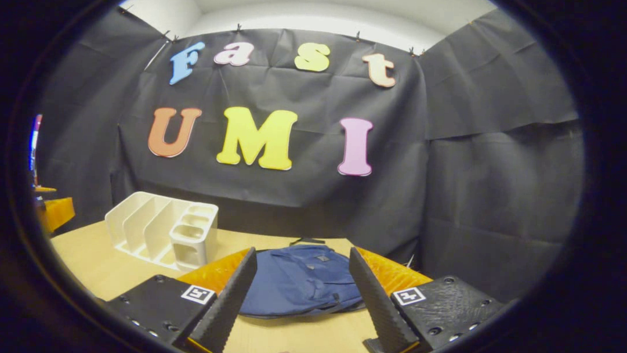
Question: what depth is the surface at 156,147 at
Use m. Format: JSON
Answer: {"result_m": 0.716}

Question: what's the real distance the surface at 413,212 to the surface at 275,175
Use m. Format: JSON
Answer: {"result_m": 0.726}

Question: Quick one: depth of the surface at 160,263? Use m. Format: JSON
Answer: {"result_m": 0.347}

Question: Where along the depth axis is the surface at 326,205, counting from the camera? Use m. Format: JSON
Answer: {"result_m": 0.876}

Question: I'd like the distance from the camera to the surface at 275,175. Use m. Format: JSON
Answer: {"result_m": 0.842}

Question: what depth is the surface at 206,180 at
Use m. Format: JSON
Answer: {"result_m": 0.794}

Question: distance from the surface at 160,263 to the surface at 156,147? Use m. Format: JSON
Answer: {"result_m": 0.695}

